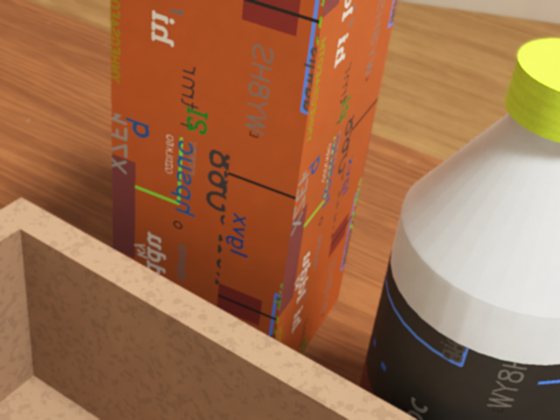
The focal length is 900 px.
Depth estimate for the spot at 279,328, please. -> Roughly 319 mm from the viewpoint.
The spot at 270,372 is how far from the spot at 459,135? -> My estimate is 1800 mm.
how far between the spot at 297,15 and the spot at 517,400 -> Straight line: 120 mm.
